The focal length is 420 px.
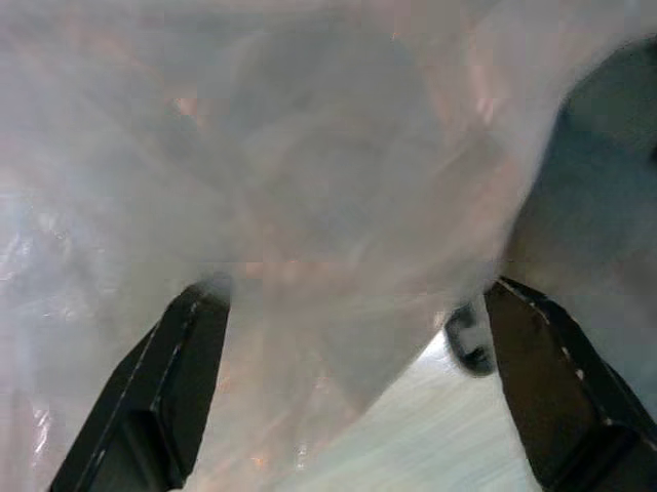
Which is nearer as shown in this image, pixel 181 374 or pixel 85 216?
pixel 181 374

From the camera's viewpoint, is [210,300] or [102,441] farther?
[210,300]

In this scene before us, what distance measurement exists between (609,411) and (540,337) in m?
0.019

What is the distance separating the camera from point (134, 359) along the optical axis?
0.074m

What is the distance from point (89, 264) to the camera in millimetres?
109

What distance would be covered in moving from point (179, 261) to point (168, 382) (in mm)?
40

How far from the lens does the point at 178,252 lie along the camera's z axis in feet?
0.345

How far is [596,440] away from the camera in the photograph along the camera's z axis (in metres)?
0.068

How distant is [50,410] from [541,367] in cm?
12.0

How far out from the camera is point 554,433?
0.077 meters

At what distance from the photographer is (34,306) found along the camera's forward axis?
0.111m

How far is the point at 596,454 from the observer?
0.226ft

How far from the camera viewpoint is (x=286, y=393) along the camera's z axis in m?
0.125

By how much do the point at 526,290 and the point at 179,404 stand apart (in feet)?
0.253

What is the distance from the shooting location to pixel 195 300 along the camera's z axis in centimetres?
8.8

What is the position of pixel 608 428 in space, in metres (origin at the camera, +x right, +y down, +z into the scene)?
(0.044, 0.029, 0.066)

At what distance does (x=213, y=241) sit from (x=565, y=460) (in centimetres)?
8.7

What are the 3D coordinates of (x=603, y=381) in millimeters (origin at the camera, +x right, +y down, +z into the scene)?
(46, 23, 71)

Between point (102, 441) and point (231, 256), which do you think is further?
point (231, 256)

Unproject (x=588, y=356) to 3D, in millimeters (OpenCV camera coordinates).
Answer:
(47, 20, 76)

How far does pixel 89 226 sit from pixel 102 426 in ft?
0.205
